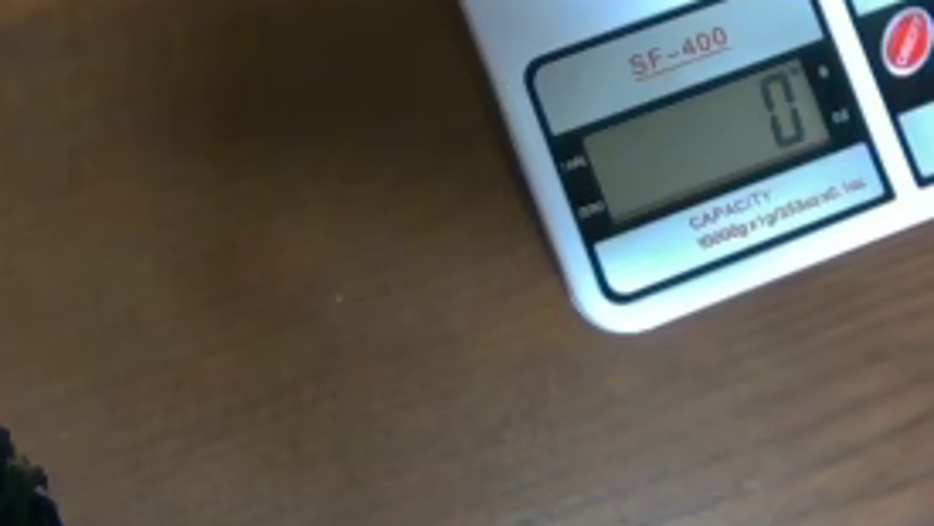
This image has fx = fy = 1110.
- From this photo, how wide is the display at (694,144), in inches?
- approx. 0.8 inches
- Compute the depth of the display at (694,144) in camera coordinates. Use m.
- approx. 0.238 metres
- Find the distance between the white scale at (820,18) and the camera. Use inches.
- approx. 9.6 inches
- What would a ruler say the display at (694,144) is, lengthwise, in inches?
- approx. 2.0 inches
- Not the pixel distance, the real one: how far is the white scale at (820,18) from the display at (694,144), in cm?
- approx. 4.0 centimetres
